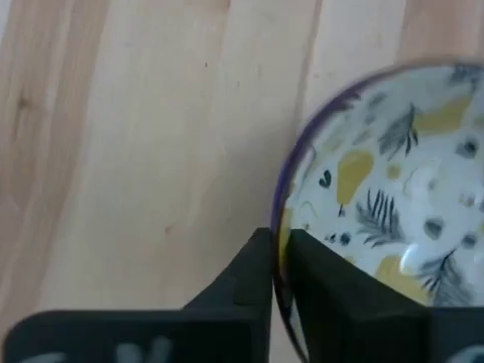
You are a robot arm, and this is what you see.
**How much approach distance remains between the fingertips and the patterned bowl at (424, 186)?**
0.025 m

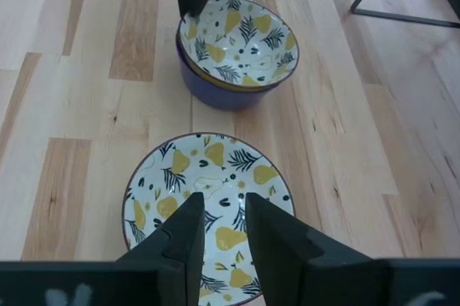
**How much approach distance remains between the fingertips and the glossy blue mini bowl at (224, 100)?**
0.183 m

